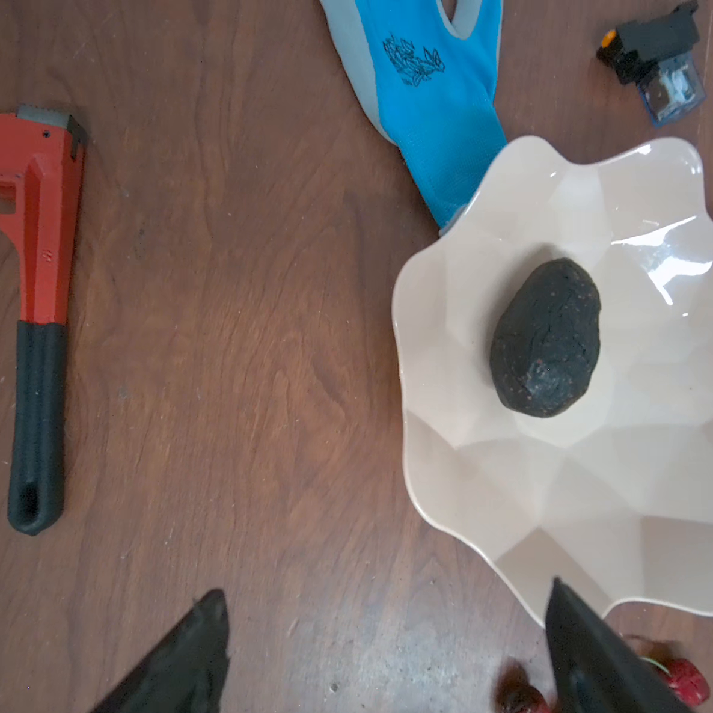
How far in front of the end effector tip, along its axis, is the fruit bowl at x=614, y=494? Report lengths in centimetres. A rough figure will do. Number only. 13
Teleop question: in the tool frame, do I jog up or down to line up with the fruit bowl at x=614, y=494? down
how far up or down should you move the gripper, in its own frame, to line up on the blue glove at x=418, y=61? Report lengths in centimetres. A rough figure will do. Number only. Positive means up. 14
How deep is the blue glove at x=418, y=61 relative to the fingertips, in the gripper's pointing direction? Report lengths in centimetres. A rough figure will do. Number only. 27
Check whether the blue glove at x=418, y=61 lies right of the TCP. Yes
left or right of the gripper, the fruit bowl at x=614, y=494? right
